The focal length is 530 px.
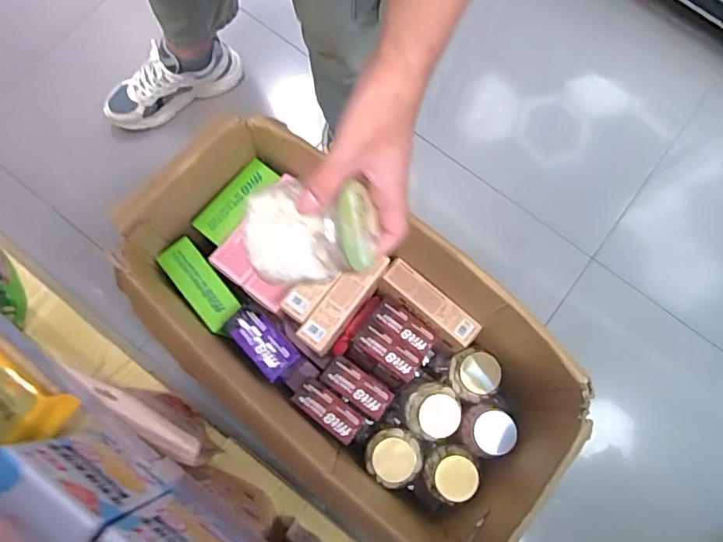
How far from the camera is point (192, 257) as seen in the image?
29.53 inches

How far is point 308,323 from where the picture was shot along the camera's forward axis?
712 millimetres

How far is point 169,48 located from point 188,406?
0.664 metres

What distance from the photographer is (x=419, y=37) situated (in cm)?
36.8

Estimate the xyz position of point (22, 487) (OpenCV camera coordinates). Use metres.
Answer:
(-0.241, 0.154, 0.374)

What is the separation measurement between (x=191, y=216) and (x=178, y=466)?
1.180 feet

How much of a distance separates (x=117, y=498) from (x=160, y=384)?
48.3cm

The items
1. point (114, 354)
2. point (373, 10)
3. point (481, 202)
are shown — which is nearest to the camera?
point (373, 10)

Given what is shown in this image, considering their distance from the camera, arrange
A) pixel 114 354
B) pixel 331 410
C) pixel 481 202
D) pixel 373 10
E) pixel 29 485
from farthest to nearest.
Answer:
1. pixel 481 202
2. pixel 114 354
3. pixel 331 410
4. pixel 373 10
5. pixel 29 485

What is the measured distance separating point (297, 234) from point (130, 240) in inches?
13.50

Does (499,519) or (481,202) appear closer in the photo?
(499,519)

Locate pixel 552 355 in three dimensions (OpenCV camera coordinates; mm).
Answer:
(239, 106, 656)

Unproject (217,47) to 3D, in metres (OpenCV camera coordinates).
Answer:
(-0.288, -0.447, 1.051)

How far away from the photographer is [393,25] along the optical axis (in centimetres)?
37.0

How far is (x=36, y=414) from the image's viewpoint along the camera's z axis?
1.675 ft

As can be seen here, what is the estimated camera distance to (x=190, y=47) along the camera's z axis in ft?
3.298

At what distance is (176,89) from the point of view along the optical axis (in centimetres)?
105.4

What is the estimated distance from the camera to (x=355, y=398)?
761 millimetres

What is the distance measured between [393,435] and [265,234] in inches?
18.79

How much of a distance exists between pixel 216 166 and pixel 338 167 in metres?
0.438

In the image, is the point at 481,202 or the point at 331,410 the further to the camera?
the point at 481,202

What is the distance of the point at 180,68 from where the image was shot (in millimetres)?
1010
